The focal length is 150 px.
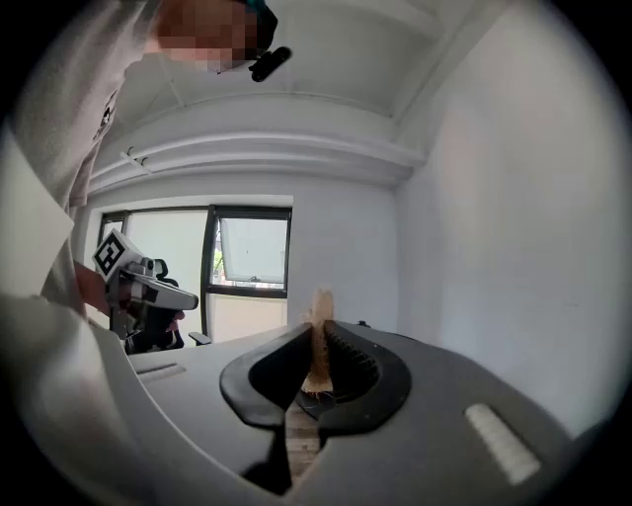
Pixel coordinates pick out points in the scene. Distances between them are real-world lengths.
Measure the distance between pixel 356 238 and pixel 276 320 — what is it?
3.874 ft

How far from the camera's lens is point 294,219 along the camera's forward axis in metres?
1.259

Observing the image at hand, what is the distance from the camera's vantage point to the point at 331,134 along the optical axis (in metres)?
0.845

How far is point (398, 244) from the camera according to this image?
1.354 metres

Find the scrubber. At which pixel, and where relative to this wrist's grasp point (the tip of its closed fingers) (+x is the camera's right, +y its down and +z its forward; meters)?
(321,315), offset (0.009, 0.000, 0.005)

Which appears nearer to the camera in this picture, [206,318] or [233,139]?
[233,139]

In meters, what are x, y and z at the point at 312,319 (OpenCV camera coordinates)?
(-0.005, 0.056, 0.111)

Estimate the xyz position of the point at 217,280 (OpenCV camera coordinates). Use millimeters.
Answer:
(-1145, 356, 1490)

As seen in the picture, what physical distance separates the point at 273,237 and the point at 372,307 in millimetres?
1270

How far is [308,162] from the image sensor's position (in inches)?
44.51

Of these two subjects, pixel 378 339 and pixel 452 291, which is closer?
pixel 378 339

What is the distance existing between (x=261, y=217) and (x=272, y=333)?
5.324 feet

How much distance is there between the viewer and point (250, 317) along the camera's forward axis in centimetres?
145.7

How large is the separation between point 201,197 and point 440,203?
2.068m

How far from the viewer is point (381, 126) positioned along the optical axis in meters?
1.254

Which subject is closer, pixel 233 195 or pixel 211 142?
pixel 211 142

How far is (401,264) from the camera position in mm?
1320

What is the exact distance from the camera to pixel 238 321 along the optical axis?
4.709 ft
